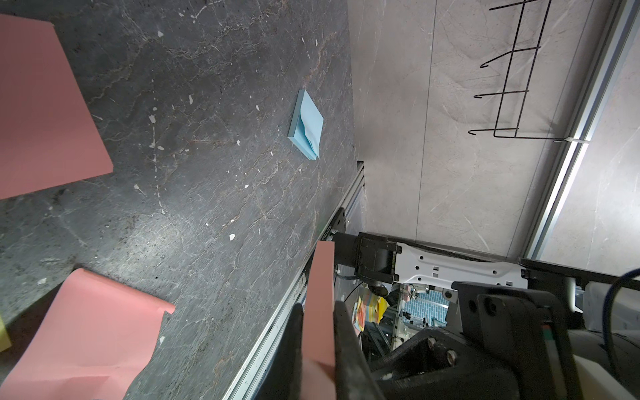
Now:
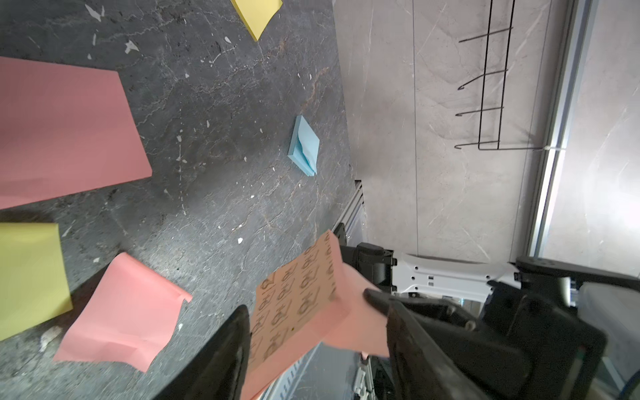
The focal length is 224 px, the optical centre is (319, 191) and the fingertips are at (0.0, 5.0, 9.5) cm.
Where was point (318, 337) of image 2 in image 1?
out of view
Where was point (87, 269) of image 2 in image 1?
[30, 294]
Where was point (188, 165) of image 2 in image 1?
[165, 153]
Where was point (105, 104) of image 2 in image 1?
[35, 71]
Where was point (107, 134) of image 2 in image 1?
[40, 116]
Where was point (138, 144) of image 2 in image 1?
[92, 129]
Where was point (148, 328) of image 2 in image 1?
[120, 352]
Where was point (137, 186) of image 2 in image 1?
[96, 183]
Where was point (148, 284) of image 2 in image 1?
[118, 301]
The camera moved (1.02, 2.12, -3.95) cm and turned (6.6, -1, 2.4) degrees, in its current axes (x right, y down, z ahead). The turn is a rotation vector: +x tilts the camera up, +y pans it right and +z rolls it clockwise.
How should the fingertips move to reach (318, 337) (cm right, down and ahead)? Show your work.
Same point in image 1: out of view, so can't triangulate
Estimated depth ≈ 9.5 cm
Right of the camera ≈ 0.0 cm
Down from the camera ≈ 5.8 cm
Offset = (right, down, depth) - fingertips = (0.0, 5.8, 9.5) - (0.0, 5.0, 9.5) = (0.0, 0.8, 0.0) cm
Between the fingers? yes
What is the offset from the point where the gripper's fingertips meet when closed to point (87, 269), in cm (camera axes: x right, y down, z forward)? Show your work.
Same point in image 1: (30, 294)
Lens distortion: small
Without the rotation = (30, 294) rotated by (-6.6, 1, -2.4) degrees = (27, 337)
Parallax in y = 337 - 269 = 68 px
Pixels from centre = 337 - 191 = 146 px
Depth = (focal length · move down - pixels from centre · move ahead) / parallax = (224 · 2.12 - 146 · (-3.95)) / 68 = (474.88 - (-576.7)) / 68 = 1051.58 / 68 = 15.5 cm
Right of the camera ≈ -16.0 cm
Down from the camera ≈ 5.1 cm
Offset = (right, down, depth) - fingertips = (-16.0, 5.1, 15.5) - (0.0, 5.0, 9.5) = (-16.0, 0.1, 6.0) cm
Between the fingers? no
